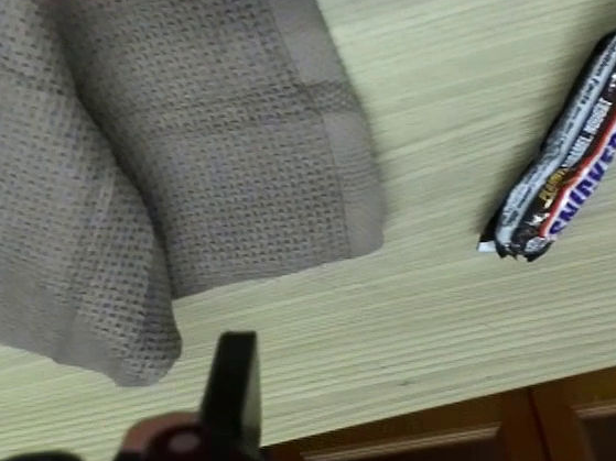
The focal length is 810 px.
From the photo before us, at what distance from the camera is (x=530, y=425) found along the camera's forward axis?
1.18 meters

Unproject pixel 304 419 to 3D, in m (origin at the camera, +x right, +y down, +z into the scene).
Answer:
(-0.002, 0.117, 0.492)

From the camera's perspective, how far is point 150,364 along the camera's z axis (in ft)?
1.28

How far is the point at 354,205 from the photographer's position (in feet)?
1.26

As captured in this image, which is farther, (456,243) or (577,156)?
(456,243)

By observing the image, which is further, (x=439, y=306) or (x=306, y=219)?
(x=439, y=306)

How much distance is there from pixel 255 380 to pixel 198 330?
317mm

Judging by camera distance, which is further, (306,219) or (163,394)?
(163,394)

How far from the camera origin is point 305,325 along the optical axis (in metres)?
0.45

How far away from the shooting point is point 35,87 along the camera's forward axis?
1.058 feet

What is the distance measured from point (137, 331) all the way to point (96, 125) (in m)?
0.10

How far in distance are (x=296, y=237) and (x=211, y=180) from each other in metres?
0.05

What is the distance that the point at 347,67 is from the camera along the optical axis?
36.3 cm

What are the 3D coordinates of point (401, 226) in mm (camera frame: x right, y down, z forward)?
(48, -2, 410)

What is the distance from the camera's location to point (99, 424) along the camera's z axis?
0.50m

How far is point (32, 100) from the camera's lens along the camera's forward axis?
0.32 m

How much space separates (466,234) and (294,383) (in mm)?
141

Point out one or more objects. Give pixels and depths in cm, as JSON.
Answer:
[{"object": "folded grey-brown cloth", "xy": [141, 146], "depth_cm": 37.3}]
